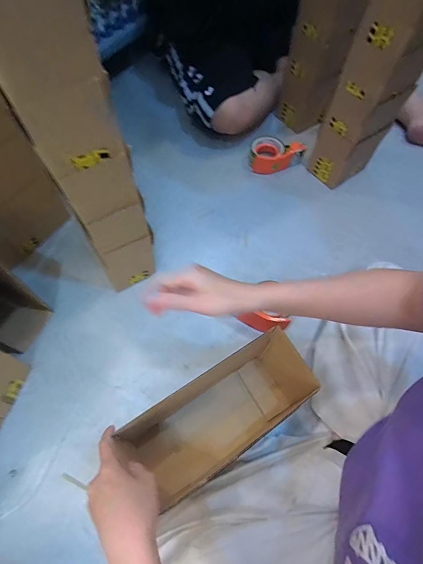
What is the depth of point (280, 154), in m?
0.882
